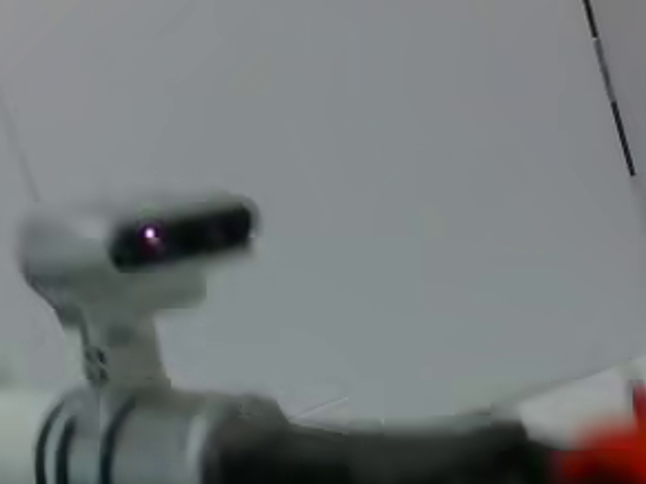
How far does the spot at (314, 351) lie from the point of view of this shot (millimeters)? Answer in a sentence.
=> The distance between the lens and the spot at (314, 351) is 942 mm.
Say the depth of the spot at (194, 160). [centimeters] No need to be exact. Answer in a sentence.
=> Measured from the camera, the spot at (194, 160) is 91 cm away.
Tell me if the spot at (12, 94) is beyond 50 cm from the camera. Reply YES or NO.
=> YES
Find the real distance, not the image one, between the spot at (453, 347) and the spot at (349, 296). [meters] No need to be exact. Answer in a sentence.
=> Measured in 3D, the distance from the spot at (453, 347) to the spot at (349, 296) is 0.09 m.
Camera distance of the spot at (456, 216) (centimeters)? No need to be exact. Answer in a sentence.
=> The camera is separated from the spot at (456, 216) by 96 cm.
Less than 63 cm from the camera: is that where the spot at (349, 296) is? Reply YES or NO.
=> NO
